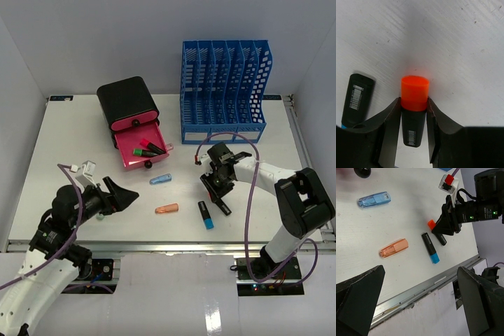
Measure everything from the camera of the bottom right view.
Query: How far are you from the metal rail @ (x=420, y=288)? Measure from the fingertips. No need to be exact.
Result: 278mm.
